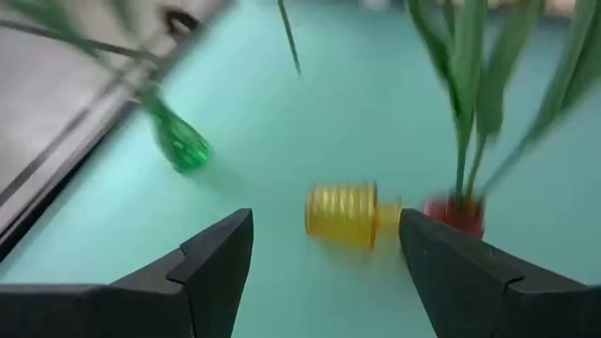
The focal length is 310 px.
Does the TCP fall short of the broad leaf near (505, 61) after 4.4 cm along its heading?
Yes
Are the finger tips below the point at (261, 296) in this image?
No.
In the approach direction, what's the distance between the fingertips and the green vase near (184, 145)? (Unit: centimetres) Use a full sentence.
To be level with the green vase near (184, 145), the gripper must still advance 30.7 cm.
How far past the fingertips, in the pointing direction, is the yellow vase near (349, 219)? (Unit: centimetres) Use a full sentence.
Looking down the gripper's axis, the fingertips are behind the yellow vase near (349, 219) by 16.1 cm.
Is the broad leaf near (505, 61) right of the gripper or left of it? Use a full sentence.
The side of the gripper that the broad leaf near (505, 61) is on is the right.
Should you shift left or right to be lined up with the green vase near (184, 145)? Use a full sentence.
With respect to the fingers, the green vase near (184, 145) is located on the left.
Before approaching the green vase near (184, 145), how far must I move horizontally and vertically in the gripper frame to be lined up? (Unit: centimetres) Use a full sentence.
Move the gripper 17.3 cm to the left and 5.4 cm down.
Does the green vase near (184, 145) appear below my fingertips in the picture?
No.
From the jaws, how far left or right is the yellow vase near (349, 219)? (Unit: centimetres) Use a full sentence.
The side-to-side move that centers the gripper on the yellow vase near (349, 219) is 3.5 cm to the right.
